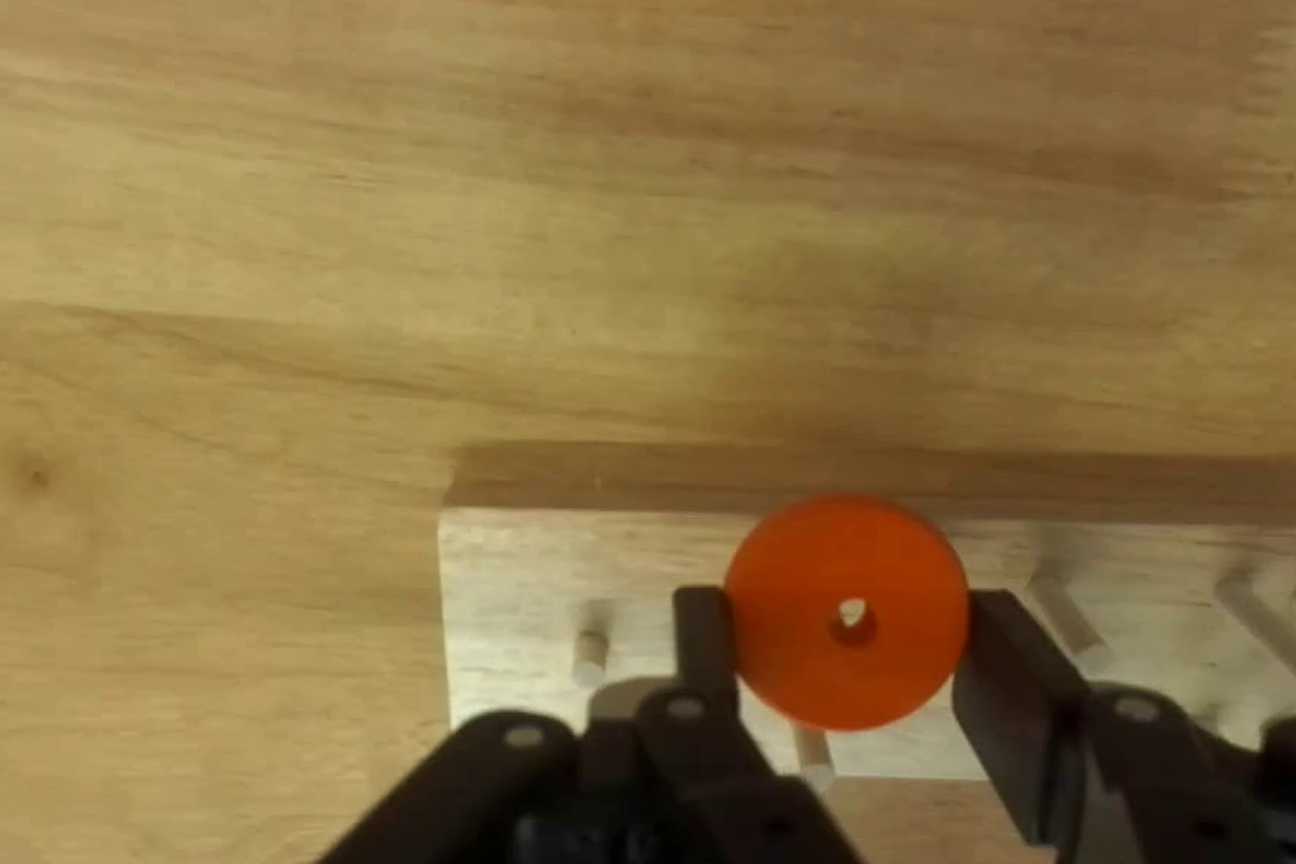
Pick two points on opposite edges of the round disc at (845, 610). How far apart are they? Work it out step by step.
Physical span ≈ 3.8 cm
Edge pixels: (780, 510), (913, 713)
Span in the image = sqrt((913 - 780)^2 + (713 - 510)^2) = 243 px
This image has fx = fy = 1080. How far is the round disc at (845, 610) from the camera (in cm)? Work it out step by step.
Depth = focal length * physical span / span in the image = 1080 * 3.8 / 243 = 16.9 cm
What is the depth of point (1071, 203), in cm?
17.8
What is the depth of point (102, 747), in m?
0.223
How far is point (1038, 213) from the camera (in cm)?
17.8
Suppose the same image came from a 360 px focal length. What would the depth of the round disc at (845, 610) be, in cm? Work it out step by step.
Depth = focal length * physical span / span in the image = 360 * 3.8 / 243 = 5.6 cm
